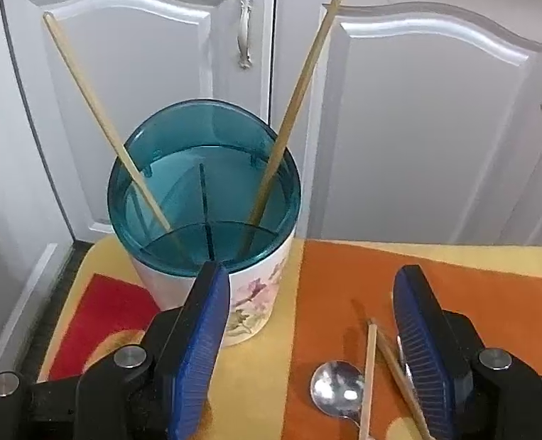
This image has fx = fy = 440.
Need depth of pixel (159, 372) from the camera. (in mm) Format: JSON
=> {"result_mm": 81}
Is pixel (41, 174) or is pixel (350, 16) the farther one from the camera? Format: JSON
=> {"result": "pixel (41, 174)"}
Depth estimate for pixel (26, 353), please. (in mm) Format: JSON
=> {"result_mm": 772}
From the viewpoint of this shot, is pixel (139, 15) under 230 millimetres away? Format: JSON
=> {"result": false}
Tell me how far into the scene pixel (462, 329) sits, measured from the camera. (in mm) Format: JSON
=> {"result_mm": 88}
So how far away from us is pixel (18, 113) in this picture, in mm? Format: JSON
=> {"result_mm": 673}
